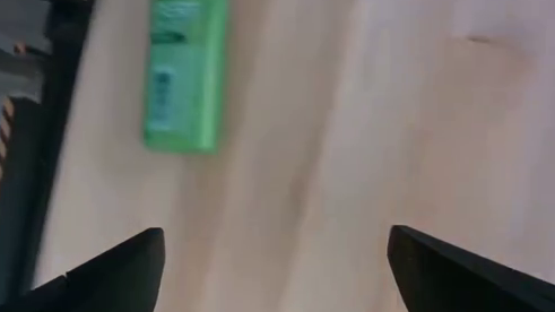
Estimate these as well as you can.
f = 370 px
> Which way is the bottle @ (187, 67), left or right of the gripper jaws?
left
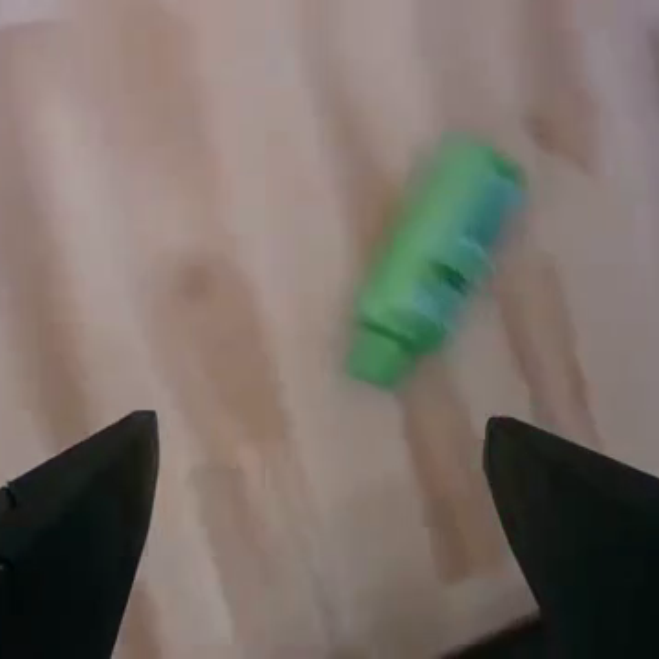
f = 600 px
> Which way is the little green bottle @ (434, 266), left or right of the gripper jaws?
right
